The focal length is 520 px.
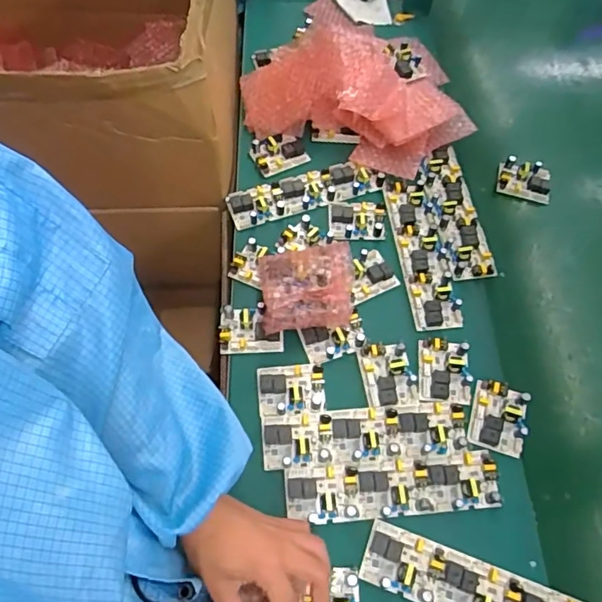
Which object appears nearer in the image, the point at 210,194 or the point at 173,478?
the point at 173,478

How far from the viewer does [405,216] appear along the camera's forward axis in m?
0.78

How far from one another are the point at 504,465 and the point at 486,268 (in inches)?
10.55

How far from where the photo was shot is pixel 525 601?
0.54 metres

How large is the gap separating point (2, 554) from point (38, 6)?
109.3 cm

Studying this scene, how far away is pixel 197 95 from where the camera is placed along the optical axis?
0.65 meters

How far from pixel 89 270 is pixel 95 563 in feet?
0.59

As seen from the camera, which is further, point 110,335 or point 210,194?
point 210,194

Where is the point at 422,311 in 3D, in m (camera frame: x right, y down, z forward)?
(0.164, 0.014, 0.705)

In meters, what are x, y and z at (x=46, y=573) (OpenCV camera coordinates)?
(-0.126, 0.134, 0.258)

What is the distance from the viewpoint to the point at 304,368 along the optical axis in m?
0.66

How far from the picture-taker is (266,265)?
2.129 ft

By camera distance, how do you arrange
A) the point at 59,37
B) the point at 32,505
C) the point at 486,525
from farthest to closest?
the point at 59,37 > the point at 486,525 > the point at 32,505

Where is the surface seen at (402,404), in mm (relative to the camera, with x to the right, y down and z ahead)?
(124, 127, 642)

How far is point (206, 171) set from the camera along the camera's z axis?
740 millimetres

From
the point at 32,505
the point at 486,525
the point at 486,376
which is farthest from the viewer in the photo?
the point at 486,376

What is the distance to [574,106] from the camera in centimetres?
150.8

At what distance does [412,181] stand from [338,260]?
0.24 m

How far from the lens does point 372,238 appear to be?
76.2 centimetres

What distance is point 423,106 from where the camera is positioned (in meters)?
0.81

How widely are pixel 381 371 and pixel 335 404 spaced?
73mm

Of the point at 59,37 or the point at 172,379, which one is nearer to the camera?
the point at 172,379

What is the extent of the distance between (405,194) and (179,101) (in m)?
0.35
